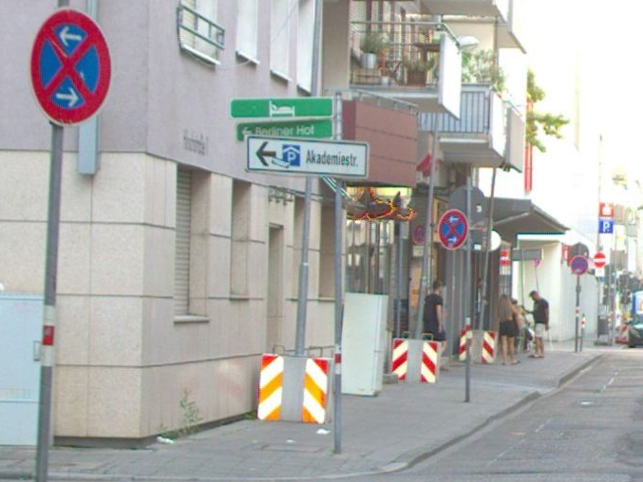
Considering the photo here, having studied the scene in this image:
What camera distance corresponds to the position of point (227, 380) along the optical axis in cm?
3862

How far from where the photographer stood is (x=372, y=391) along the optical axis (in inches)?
1516

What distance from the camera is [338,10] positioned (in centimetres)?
4407

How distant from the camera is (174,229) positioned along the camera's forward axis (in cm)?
3087

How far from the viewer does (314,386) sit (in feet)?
126

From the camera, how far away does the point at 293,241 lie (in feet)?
129

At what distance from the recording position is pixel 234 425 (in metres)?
31.6

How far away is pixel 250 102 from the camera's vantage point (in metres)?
35.7

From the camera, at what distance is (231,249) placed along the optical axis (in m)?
35.1

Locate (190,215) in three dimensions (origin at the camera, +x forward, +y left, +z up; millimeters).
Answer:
(31774, 1271, 245)
